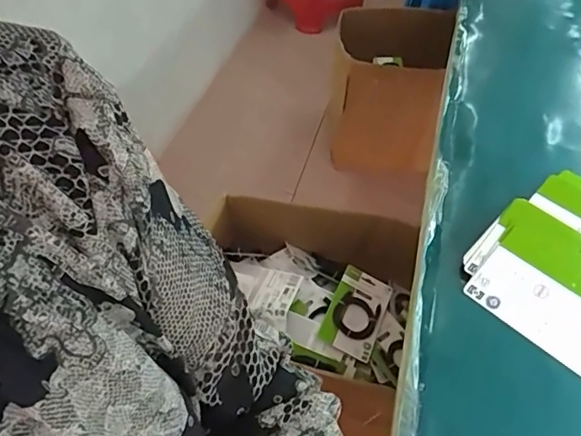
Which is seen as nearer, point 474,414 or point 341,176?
point 474,414

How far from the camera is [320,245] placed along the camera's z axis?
1079 mm

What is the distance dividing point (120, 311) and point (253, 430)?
5.61 inches

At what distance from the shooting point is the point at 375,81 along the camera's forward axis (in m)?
1.534

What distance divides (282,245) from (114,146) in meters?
0.868

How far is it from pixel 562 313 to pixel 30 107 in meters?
0.532

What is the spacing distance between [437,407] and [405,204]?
1.556 m

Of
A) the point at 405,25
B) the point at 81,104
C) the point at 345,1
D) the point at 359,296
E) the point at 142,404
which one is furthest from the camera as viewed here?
the point at 345,1

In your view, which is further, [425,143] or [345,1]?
[345,1]

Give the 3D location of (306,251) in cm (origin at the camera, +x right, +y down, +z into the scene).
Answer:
(3.5, 7.1, 109.6)

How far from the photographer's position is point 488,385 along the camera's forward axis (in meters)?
0.509

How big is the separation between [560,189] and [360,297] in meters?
0.446

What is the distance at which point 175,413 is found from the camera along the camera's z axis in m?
0.259

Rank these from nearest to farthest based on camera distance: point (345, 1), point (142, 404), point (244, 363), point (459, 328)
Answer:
point (142, 404) → point (244, 363) → point (459, 328) → point (345, 1)

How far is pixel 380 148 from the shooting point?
1.963 meters

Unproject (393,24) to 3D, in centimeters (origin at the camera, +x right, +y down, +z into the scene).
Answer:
(34.0, -63.7, 169.2)

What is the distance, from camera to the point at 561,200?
610mm

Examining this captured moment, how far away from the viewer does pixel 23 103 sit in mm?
204

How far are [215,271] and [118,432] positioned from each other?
10.8 centimetres

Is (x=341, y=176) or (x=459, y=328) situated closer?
(x=459, y=328)

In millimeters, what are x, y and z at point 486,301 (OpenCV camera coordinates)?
(215, 92, 562)

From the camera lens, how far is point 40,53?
0.712 ft

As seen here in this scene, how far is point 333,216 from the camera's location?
1.010 meters
